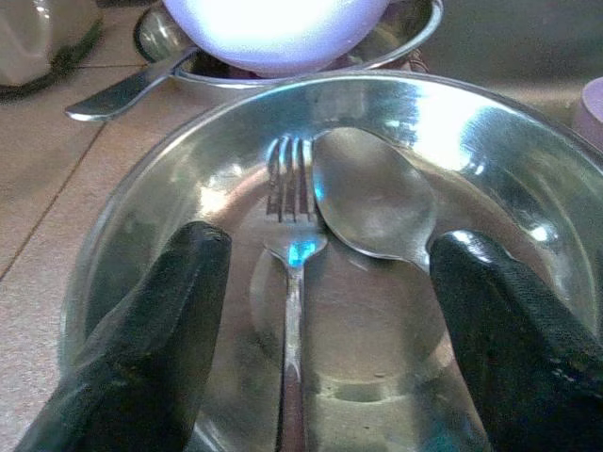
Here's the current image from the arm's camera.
Input: Verify: width of the spoon at pixel (382, 216) > 3 centimeters?
Output: Yes.
Input: Which of the two, the utensil handle at pixel (292, 419) or the spoon at pixel (382, 216), is further from the camera? Reply in plain English.
Output: It would be the spoon.
Input: Along the viewing direction, how far away is the fork, in cm? Reply in plain English.
Output: Its depth is about 14.2 centimeters.
